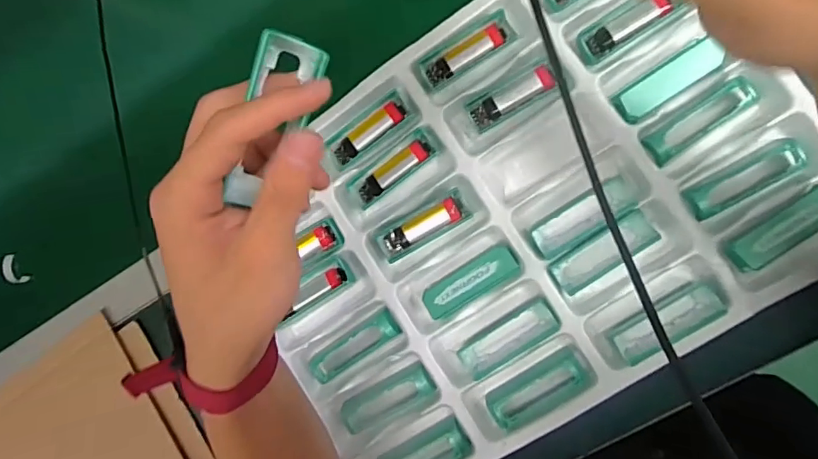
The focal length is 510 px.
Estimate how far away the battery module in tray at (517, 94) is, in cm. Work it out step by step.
Edges: (473, 122), (552, 72)
True size: about 7.6 cm
Size in pixels = sqrt((552 - 473)^2 + (122 - 72)^2) = 93 px
Depth = focal length * true size / size in pixels = 510 * 7.6 / 93 = 41.7 cm
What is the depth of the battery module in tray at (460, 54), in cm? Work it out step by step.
Edges: (427, 78), (503, 29)
True size: about 7.5 cm
Size in pixels = sqrt((503 - 427)^2 + (78 - 29)^2) = 90 px
Depth = focal length * true size / size in pixels = 510 * 7.5 / 90 = 42.5 cm
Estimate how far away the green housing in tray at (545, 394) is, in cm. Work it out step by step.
Edges: (492, 417), (581, 364)
True size: about 8.2 cm
Size in pixels = sqrt((581 - 492)^2 + (417 - 364)^2) = 104 px
Depth = focal length * true size / size in pixels = 510 * 8.2 / 104 = 40.2 cm
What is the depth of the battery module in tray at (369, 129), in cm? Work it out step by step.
Edges: (335, 156), (402, 105)
True size: about 7.1 cm
Size in pixels = sqrt((402 - 335)^2 + (156 - 105)^2) = 84 px
Depth = focal length * true size / size in pixels = 510 * 7.1 / 84 = 43.1 cm
